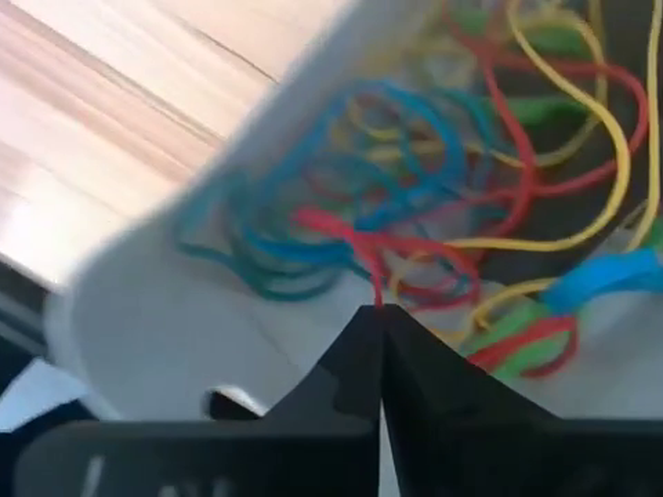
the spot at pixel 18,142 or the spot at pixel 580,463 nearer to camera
The spot at pixel 580,463.

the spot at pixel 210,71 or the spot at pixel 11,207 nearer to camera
The spot at pixel 210,71.

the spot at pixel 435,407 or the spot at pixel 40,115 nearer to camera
The spot at pixel 435,407.

